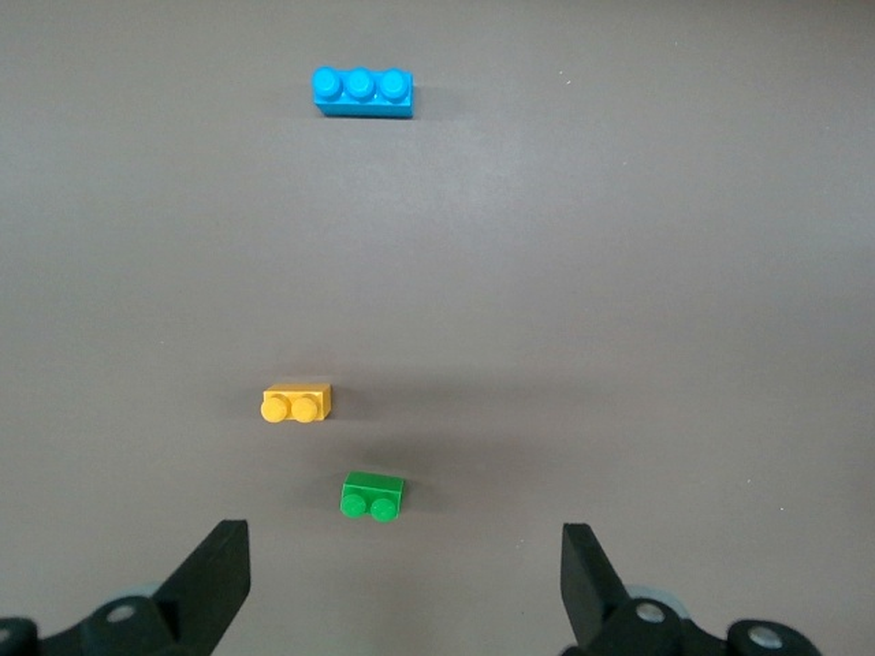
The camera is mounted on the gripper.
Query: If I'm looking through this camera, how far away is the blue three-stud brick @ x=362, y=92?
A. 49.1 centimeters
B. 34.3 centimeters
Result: A
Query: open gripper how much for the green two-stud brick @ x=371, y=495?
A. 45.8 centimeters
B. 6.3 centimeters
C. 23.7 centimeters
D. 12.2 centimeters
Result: B
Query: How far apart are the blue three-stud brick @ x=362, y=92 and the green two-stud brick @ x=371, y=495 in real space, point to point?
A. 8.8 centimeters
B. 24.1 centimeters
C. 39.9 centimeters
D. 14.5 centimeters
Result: C
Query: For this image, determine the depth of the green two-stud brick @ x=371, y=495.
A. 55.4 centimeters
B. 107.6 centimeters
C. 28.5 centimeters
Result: A
